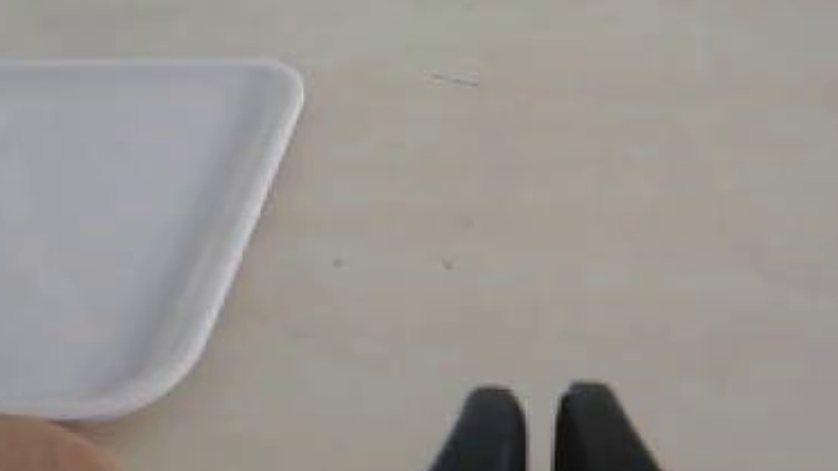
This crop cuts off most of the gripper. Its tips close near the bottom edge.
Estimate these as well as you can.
Need depth of the tray located at (53, 218) from the camera. Answer in metres. Format: JSON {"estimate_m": 0.415}
What lateral correction lines the TCP up with the tray located at (53, 218)? Answer in metres. Format: JSON Positive means right. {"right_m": -0.179}
